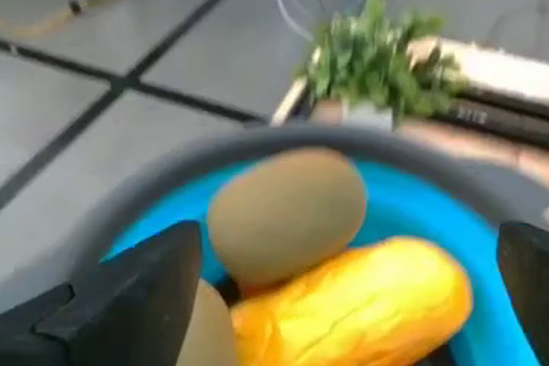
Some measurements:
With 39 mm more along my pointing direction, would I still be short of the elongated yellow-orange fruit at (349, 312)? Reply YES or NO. YES
